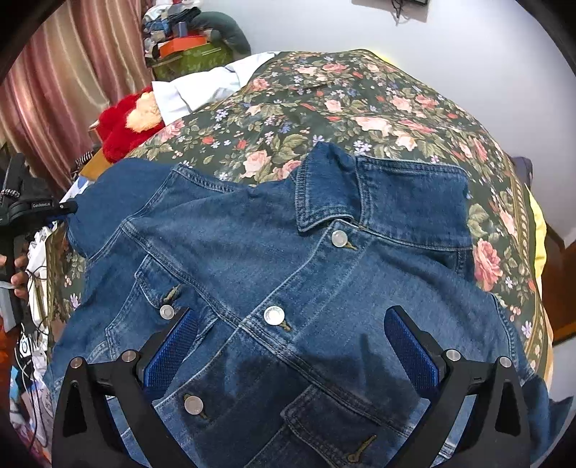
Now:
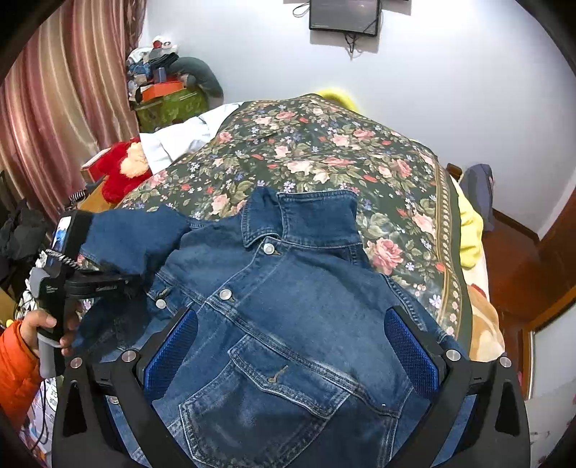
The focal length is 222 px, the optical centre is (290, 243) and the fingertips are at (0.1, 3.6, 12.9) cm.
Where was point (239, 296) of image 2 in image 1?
[299, 321]
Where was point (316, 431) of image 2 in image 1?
out of view
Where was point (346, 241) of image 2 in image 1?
[457, 242]
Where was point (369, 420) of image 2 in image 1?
out of view
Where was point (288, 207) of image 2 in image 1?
[371, 178]
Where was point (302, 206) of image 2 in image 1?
[395, 180]
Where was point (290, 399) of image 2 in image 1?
out of view
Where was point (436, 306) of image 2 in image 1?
[526, 336]
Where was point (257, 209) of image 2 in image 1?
[321, 175]
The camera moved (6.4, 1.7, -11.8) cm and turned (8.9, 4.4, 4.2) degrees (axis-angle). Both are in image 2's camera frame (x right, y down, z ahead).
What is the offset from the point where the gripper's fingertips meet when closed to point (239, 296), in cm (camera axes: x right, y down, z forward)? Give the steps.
In image 1: (299, 321)
Lens distortion: small
Corrected for the turn = (299, 321) rotated by (-8.9, -4.4, -4.2) degrees = (289, 362)
Disparity in y = 362 − 296 = 66 px
Pixels from centre = 362 − 243 = 119 px
Depth = (focal length × move down − pixels from centre × move ahead) / disparity = (222 × 1.7 − 119 × (-11.8)) / 66 = (377.4 − (-1404.2)) / 66 = 1781.6 / 66 = 27.0 cm
Right of the camera ≈ -6.4 cm
Down from the camera ≈ 6.8 cm
Offset = (right, down, depth) − fingertips = (-6.4, 6.8, 27.0) − (0.1, 3.6, 12.9) = (-6.5, 3.2, 14.1) cm
Would closing now pinch that exact spot? no
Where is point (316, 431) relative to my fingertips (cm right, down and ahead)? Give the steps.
In image 1: out of view, so can't triangulate
Depth ≈ 14.2 cm
Right of the camera ≈ 2.4 cm
Down from the camera ≈ 16.7 cm
Offset = (right, down, depth) − fingertips = (2.4, 16.7, 14.2) − (0.1, 3.6, 12.9) = (2.3, 13.1, 1.3) cm
Would closing now pinch that exact spot? no
